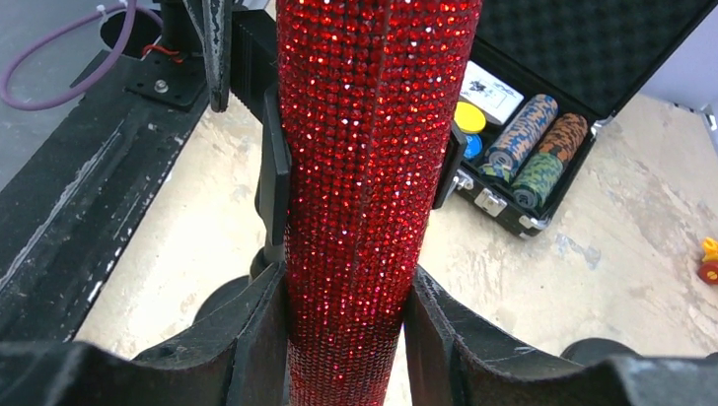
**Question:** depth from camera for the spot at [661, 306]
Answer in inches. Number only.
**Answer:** 18.2

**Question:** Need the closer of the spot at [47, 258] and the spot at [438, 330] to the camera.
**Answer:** spot at [438, 330]

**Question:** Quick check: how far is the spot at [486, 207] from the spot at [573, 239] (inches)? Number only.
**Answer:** 4.7

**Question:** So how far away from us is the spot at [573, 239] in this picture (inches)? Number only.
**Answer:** 19.1

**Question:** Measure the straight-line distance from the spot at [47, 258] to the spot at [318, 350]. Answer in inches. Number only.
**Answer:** 13.9

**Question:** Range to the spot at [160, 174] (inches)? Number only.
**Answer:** 15.8

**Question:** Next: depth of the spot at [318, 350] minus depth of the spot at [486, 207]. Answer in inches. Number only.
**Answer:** -14.9

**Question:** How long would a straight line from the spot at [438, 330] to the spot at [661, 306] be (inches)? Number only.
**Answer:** 19.7

